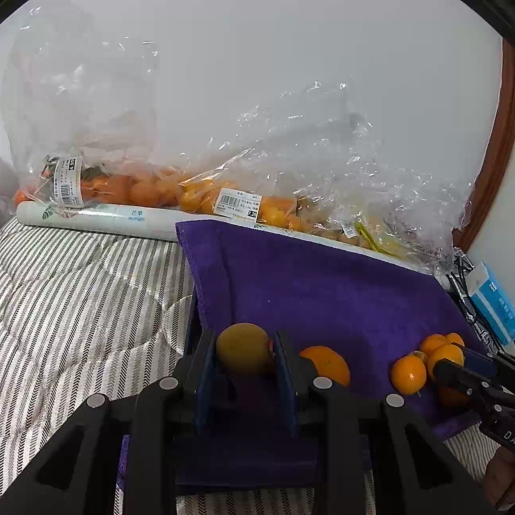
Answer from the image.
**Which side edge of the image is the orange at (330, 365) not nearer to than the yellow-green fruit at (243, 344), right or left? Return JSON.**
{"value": "left"}

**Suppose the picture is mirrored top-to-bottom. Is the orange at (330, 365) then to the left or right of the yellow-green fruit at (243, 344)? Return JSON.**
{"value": "right"}

